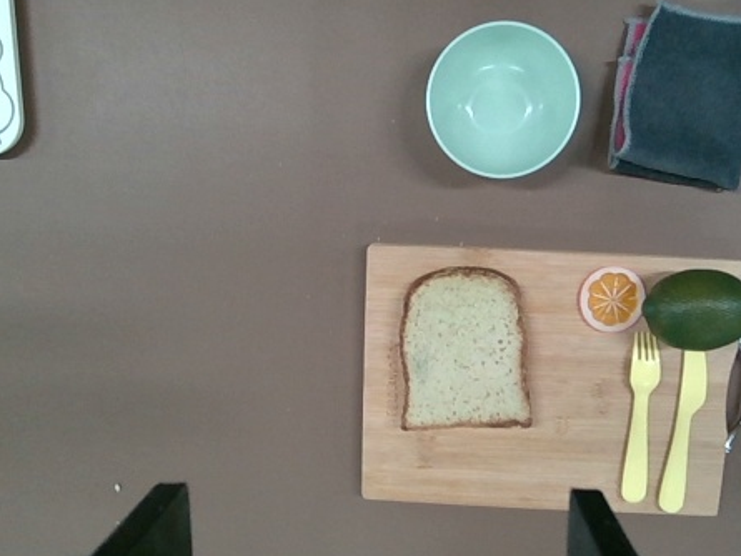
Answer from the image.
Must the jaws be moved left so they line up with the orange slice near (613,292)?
no
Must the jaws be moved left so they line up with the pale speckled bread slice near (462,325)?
no
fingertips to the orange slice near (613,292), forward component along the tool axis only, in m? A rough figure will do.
0.39
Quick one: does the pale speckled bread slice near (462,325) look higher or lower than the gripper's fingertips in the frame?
higher
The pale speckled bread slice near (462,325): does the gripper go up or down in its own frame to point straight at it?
down
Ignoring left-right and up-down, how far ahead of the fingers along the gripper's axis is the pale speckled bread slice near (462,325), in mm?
404
